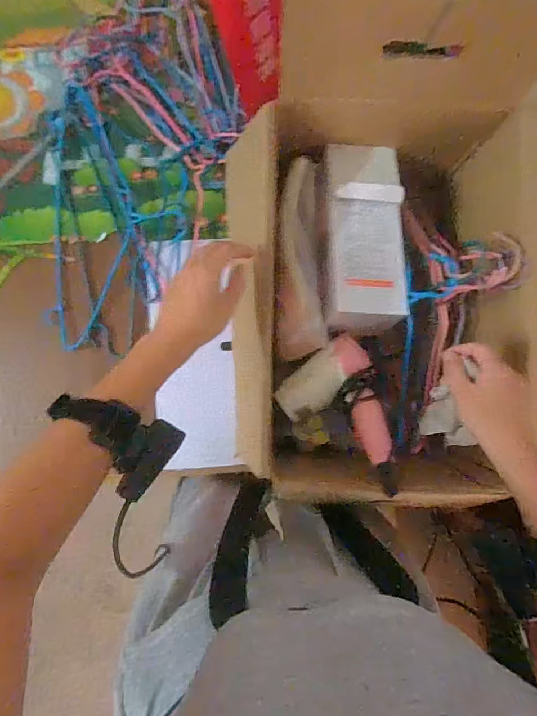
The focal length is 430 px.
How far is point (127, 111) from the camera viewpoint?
0.720 m

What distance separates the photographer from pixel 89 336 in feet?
2.399

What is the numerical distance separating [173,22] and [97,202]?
323mm

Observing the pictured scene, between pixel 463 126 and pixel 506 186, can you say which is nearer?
pixel 463 126

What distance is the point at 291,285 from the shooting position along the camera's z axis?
0.552 meters

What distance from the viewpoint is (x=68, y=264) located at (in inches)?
28.84

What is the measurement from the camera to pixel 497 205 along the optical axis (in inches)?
27.01

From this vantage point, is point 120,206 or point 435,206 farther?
point 120,206

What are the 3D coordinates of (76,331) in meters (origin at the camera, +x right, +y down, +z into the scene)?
(-0.325, -0.045, 0.728)

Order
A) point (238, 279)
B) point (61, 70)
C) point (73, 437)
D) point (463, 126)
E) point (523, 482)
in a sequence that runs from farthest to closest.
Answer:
point (61, 70) > point (463, 126) > point (238, 279) > point (523, 482) > point (73, 437)

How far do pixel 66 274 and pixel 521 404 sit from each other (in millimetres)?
692

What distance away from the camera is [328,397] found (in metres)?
0.559

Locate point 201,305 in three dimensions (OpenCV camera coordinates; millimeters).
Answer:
(-62, -48, 400)

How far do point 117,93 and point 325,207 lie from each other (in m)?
0.435

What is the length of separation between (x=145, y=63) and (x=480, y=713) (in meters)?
0.887

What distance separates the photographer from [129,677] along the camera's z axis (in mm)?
369

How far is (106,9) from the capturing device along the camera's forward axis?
71.6 centimetres

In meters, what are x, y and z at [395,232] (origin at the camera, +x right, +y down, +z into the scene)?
(0.167, -0.165, 0.567)

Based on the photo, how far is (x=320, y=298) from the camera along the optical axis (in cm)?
55.9

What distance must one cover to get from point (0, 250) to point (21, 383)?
226 mm

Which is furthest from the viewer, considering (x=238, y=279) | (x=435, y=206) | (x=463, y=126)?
(x=435, y=206)

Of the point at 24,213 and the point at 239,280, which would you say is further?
the point at 24,213

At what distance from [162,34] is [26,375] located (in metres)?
0.610
